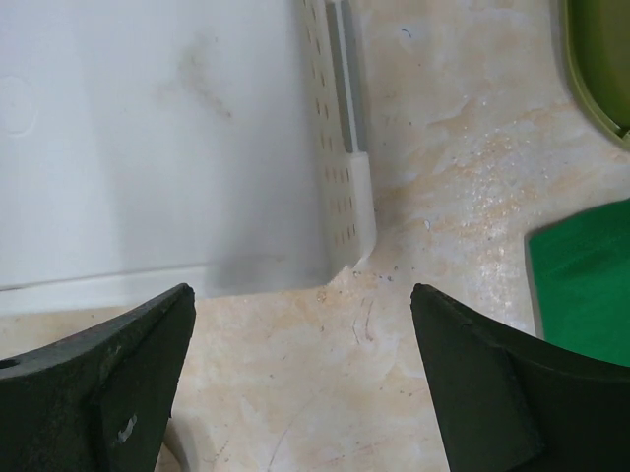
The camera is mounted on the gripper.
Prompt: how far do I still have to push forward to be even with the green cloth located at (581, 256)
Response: 0.040 meters

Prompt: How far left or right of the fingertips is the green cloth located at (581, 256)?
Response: Right by 0.142 meters

